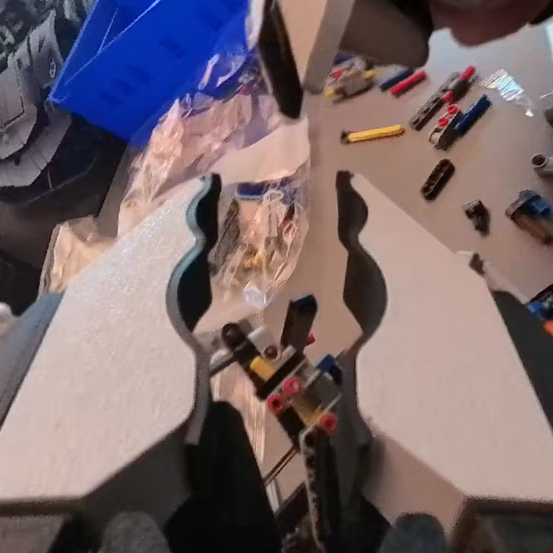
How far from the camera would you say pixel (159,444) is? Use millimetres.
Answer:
Approx. 70mm.
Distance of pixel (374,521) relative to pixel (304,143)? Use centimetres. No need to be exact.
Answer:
Approx. 24cm.
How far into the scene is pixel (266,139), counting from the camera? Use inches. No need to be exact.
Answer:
Approx. 15in.
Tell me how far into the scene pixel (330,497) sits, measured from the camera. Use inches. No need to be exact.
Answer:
Approx. 8in.
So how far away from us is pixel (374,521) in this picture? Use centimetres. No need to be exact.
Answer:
Approx. 20cm.
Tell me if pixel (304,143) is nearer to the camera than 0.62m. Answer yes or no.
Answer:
Yes.
